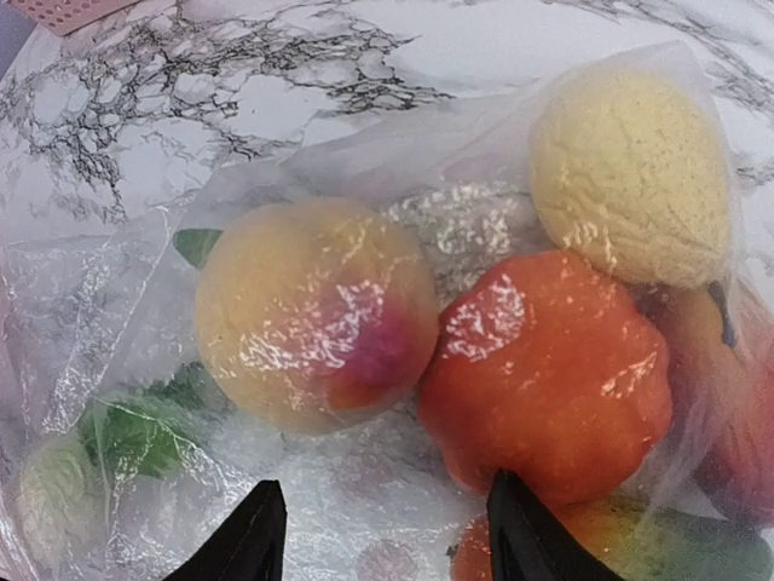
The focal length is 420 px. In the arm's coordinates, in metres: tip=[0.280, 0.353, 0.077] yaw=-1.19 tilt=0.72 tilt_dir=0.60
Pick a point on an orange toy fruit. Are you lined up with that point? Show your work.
Orange toy fruit: at (544, 387)
Going straight down, the gripper lands at: (415, 453)
Gap right in the image ≈ 0.040 m
Gap up in the image ≈ 0.025 m
Image right, in the arm's axes = (cos(yaw), sin(yaw)) = (cos(-1.19), sin(-1.19)) = (0.372, -0.928)
Image up, in the arm's axes = (-sin(yaw), cos(yaw)) = (0.928, 0.372)
Move = gap right · image right + gap up · image up = 0.040 · (0.372, -0.928) + 0.025 · (0.928, 0.372) = (0.038, -0.028) m
Goal = tip + move = (0.280, 0.353) + (0.038, -0.028) = (0.318, 0.325) m
Distance to move = √(0.038² + (-0.028)²) = 0.047 m
Lined up (within 0.02 m)? 0.047 ≥ 0.02, so no
